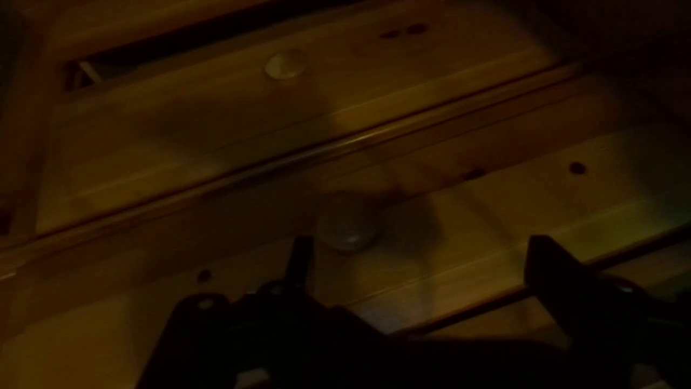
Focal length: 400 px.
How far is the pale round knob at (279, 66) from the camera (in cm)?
40.9
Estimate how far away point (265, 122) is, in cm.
37.2
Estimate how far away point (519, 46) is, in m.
0.39
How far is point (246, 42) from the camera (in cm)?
45.2
